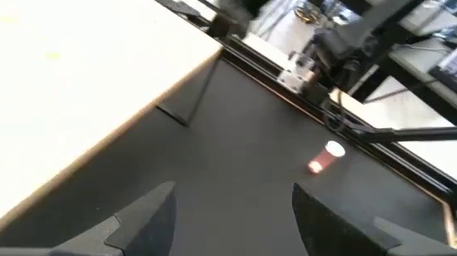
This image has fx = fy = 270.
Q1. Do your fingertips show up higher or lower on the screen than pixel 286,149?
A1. lower

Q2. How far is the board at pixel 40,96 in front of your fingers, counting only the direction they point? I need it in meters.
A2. 0.096 metres

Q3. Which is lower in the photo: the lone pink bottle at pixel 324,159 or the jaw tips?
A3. the jaw tips

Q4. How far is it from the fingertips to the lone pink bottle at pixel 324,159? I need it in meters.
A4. 0.385 metres

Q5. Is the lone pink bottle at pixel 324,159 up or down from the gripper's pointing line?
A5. down

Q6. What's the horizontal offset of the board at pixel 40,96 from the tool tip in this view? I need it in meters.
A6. left by 0.130 metres

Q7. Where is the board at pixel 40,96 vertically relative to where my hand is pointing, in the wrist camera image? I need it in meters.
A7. up by 0.026 metres

